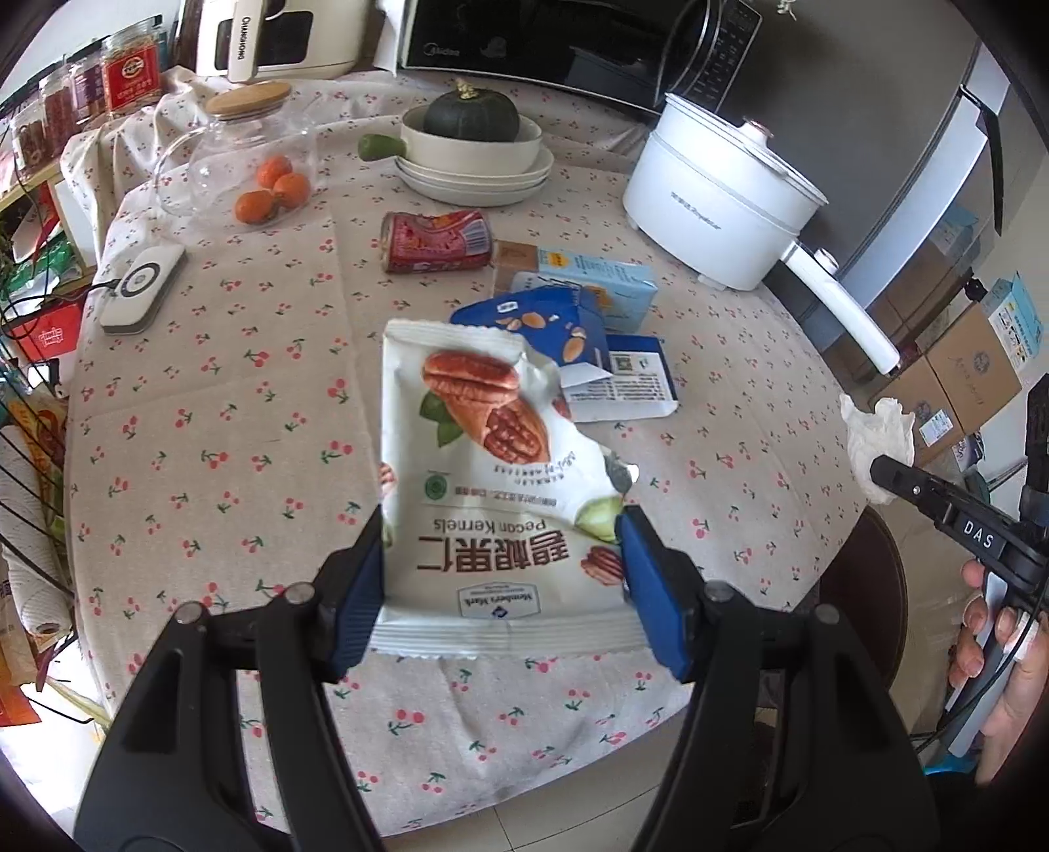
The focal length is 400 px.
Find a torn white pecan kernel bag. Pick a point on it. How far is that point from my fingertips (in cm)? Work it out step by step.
Where the fingertips would meet: pixel (506, 517), depth ≈ 13.1 cm
Torn white pecan kernel bag: pixel (500, 504), depth ≈ 10.7 cm
Forward = object depth - fingertip depth = 10.7 - 13.1 = -2.4 cm
Right of the fingertips ≈ -0.2 cm
Down from the fingertips ≈ -1.0 cm
Distance = √(forward² + right² + down²) = √((-2.4)² + (-0.2)² + (-1.0)²) = 2.6 cm
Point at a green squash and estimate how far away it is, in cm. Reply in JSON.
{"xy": [471, 113], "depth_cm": 31.3}
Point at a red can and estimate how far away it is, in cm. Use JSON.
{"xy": [450, 240], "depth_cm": 28.9}
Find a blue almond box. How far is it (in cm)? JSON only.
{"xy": [558, 320], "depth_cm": 24.3}
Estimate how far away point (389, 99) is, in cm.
35.5
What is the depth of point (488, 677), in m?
0.170
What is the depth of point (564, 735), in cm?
15.7
